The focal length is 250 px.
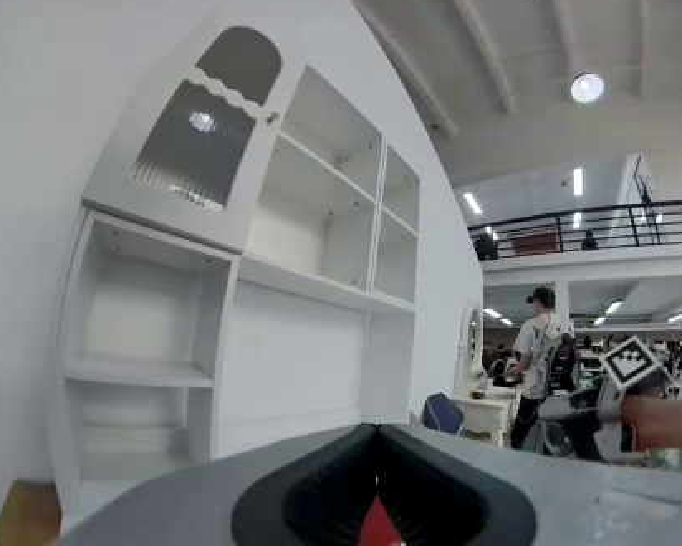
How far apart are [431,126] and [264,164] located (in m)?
5.648

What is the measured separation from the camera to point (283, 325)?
0.841 m

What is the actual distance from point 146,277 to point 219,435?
0.476 metres

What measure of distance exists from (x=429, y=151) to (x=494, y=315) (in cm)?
516.9

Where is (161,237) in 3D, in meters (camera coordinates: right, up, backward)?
(-0.311, 0.067, -0.396)

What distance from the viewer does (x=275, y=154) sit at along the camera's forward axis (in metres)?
0.666

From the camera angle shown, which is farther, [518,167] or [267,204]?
[518,167]

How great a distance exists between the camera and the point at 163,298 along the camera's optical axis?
58.0 cm

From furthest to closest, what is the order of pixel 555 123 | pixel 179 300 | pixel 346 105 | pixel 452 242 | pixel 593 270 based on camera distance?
pixel 555 123 > pixel 593 270 > pixel 452 242 > pixel 346 105 > pixel 179 300

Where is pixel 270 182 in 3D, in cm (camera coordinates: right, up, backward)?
(-23.0, 29.4, -80.0)

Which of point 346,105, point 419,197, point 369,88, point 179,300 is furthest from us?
point 369,88

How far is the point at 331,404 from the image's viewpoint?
3.037ft

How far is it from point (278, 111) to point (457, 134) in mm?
5805

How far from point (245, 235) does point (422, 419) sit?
4.982ft

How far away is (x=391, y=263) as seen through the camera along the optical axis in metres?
1.083

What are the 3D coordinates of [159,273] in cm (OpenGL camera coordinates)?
(-46.2, 0.7, -58.0)

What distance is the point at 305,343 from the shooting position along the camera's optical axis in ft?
2.911

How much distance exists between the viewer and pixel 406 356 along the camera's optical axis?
3.050 ft

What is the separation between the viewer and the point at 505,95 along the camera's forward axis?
3846mm

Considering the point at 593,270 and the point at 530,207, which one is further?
the point at 530,207

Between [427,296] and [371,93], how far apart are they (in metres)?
1.309

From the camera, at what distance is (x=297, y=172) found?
739mm

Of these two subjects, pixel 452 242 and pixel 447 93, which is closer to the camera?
pixel 452 242
